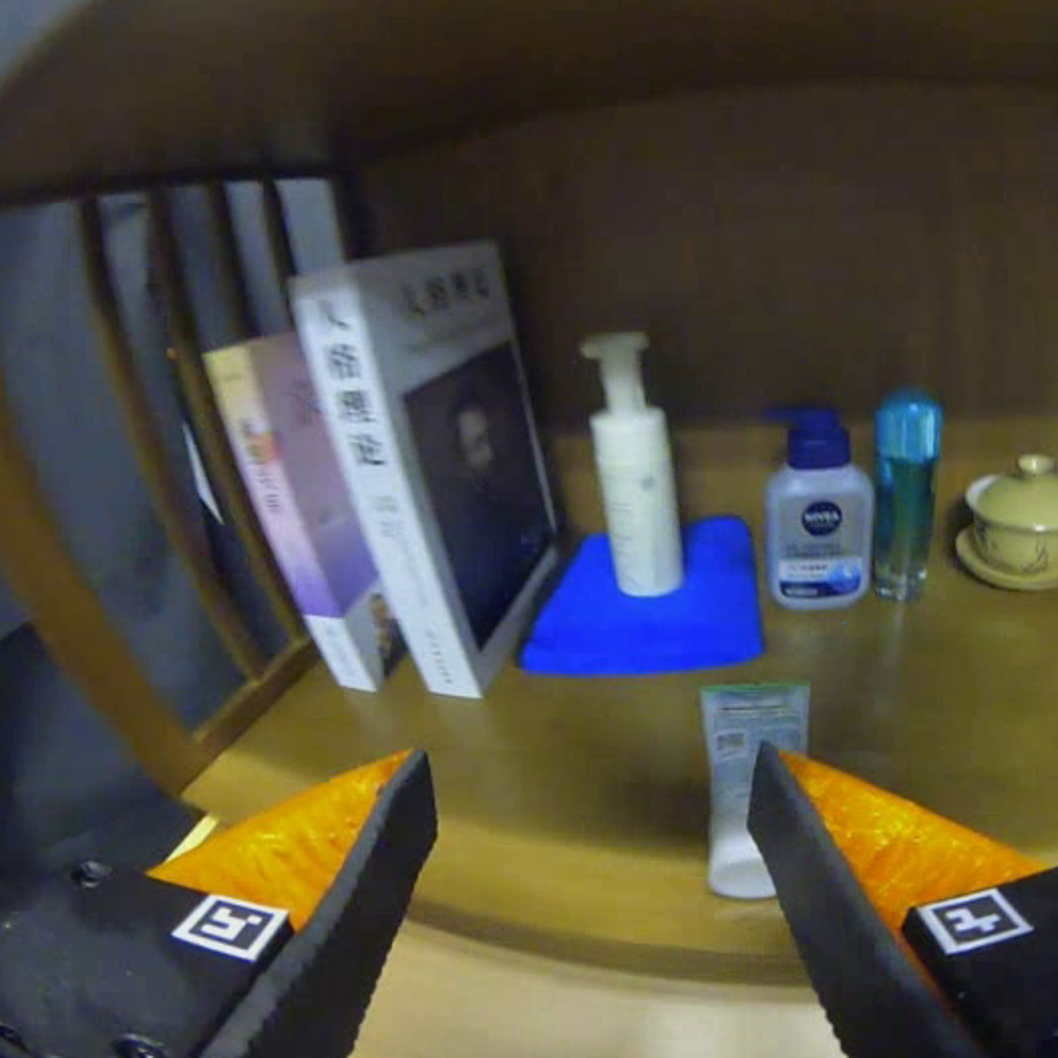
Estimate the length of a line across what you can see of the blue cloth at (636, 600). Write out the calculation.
True size ≈ 12.9 cm
Endpoints: (540, 613), (755, 586)
Size in the image = √((755 − 540)² + (613 − 586)²) = 217 px
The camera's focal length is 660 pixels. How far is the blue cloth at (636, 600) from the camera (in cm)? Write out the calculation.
Depth = focal length × true size ÷ size in the image = 660 × 12.9 ÷ 217 = 39.2 cm
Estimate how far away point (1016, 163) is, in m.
0.30
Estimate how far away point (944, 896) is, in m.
0.07
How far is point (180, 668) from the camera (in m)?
0.76
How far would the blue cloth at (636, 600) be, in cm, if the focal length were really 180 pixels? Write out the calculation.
Depth = focal length × true size ÷ size in the image = 180 × 12.9 ÷ 217 = 10.7 cm
